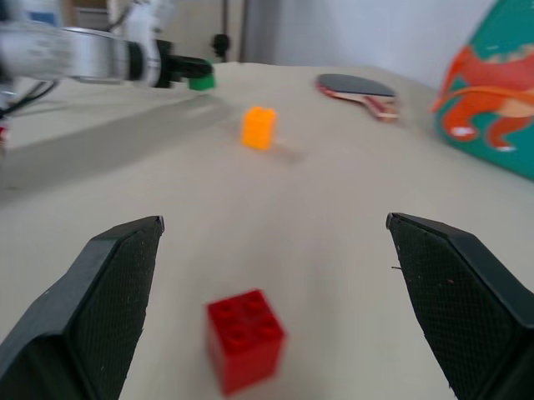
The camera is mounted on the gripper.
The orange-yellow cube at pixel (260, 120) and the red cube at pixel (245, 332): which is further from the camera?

the orange-yellow cube

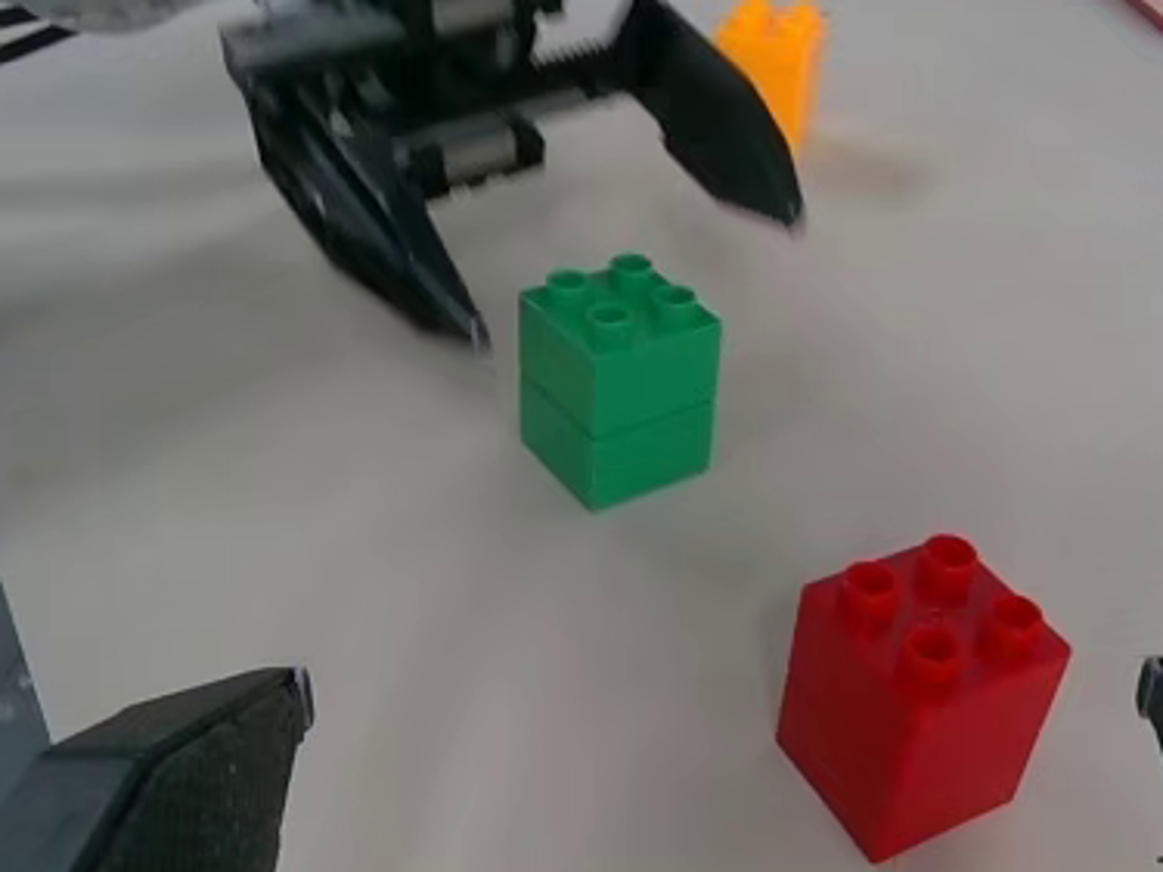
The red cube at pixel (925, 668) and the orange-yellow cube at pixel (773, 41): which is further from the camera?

the orange-yellow cube

